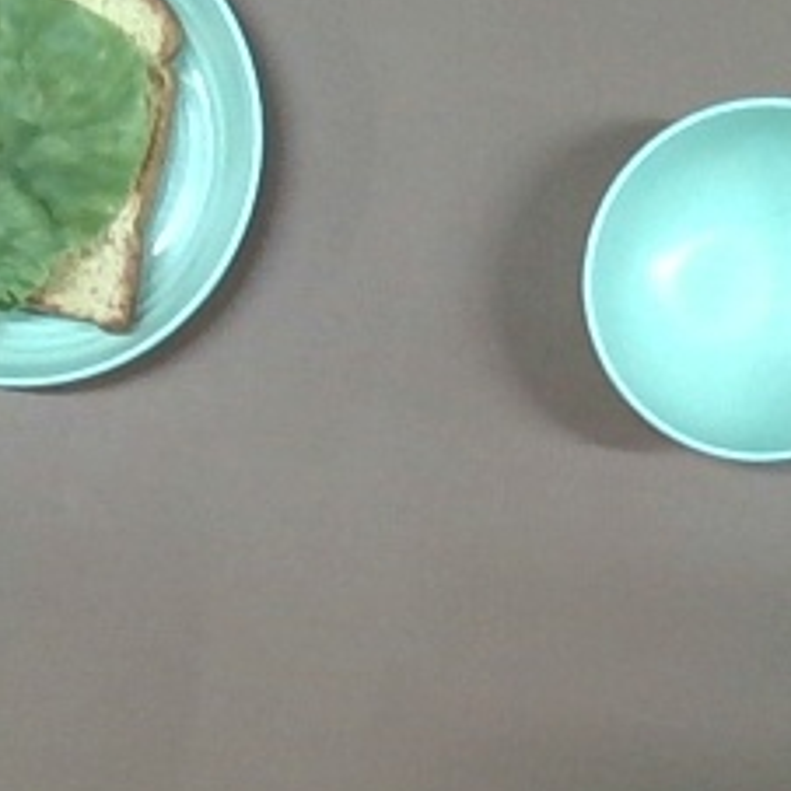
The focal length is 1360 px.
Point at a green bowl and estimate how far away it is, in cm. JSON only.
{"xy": [768, 243], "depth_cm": 54.5}
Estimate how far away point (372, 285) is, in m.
0.564
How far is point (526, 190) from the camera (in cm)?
55.9
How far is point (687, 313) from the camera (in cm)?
55.0
